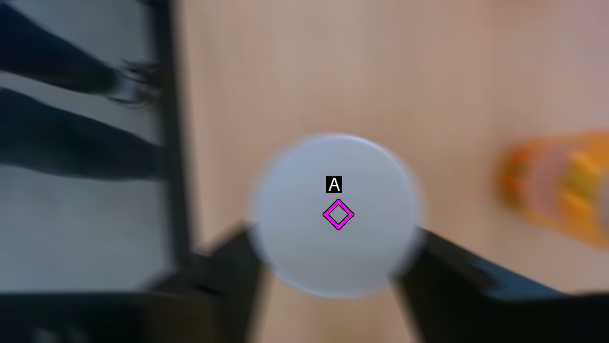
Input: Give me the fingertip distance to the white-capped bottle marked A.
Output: 1.2 inches
